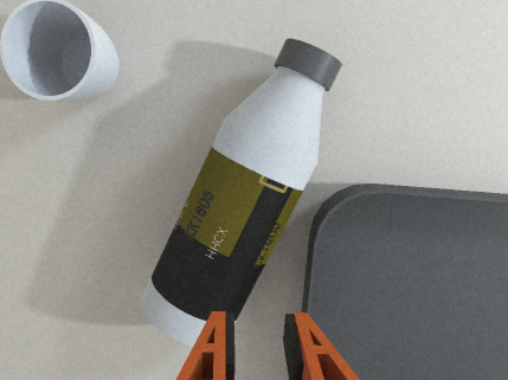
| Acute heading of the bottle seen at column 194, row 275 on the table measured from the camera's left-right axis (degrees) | 64 |
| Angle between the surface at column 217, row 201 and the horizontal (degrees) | 24 |
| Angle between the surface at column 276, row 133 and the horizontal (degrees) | 23 |
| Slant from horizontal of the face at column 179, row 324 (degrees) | 2 |
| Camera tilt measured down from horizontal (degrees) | 82 |
